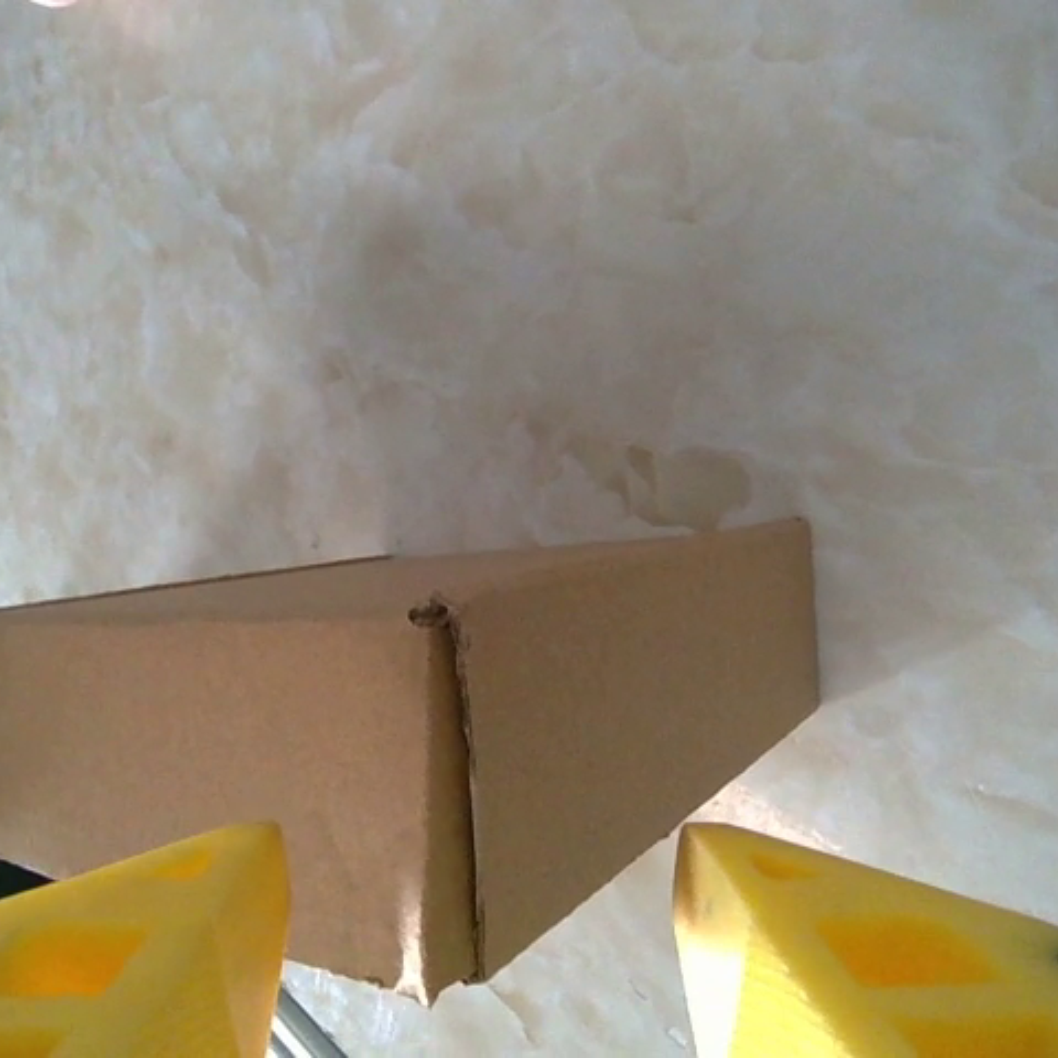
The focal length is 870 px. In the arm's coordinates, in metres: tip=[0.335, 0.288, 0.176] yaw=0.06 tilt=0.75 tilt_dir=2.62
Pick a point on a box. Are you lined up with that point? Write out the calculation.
Box: at (468, 732)
Going straight down, the gripper lands at: (870, 640)
Error right in the image ≈ -0.012 m
Error up in the image ≈ 0.009 m (measured parallel to the ground, though from here the point appears below the landing spot)
Image right, in the arm's axes = (cos(yaw), sin(yaw)) = (cos(0.06), sin(0.06)) = (0.998, 0.060)
Image up, in the arm's axes = (-sin(yaw), cos(yaw)) = (-0.060, 0.998)
Move = error right * image right + error up * image up = -0.012 * (0.998, 0.060) + 0.009 * (-0.060, 0.998) = (-0.013, 0.008) m
Target = tip + move = (0.335, 0.288) + (-0.013, 0.008) = (0.322, 0.296) m
Length of the move = sqrt((-0.013)^2 + 0.008^2) = 0.015 m
Lined up (within 0.02 m)? 0.015 < 0.02, so yes
